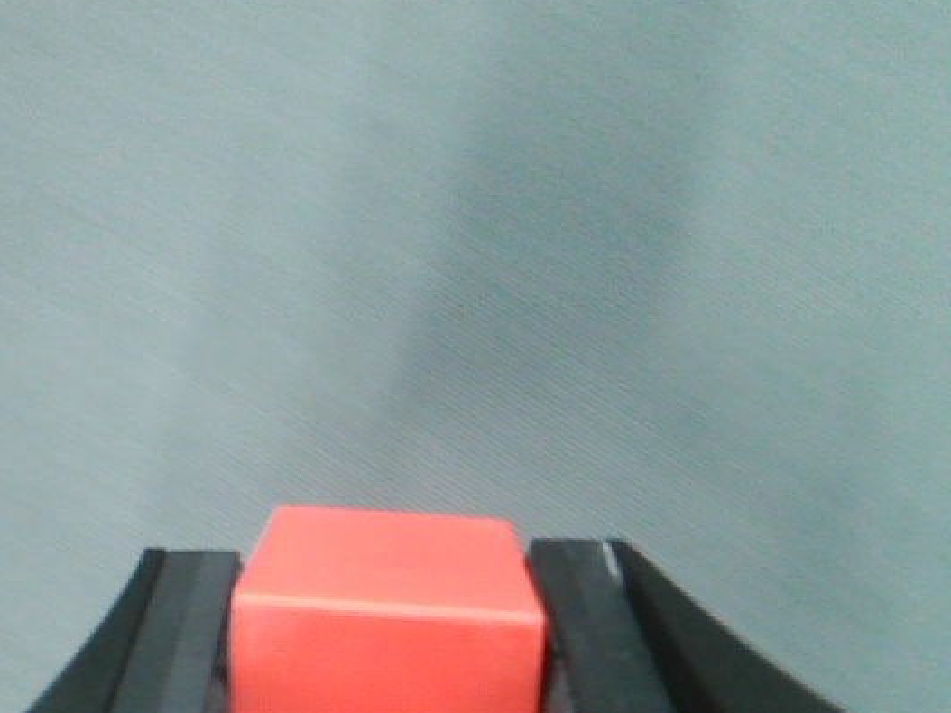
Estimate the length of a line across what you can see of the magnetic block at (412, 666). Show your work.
True span ≈ 3.4 cm
Edge pixels: (230, 666), (542, 666)
Span in pixels = 542 − 230 = 312 px
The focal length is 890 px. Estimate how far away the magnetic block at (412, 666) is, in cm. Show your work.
Distance = focal length × true span / span in pixels = 890 × 3.4 / 312 = 9.7 cm
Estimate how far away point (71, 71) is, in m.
0.234
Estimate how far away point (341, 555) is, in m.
0.109
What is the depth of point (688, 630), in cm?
9.2
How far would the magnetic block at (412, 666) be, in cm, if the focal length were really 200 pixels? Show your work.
Distance = focal length × true span / span in pixels = 200 × 3.4 / 312 = 2.2 cm
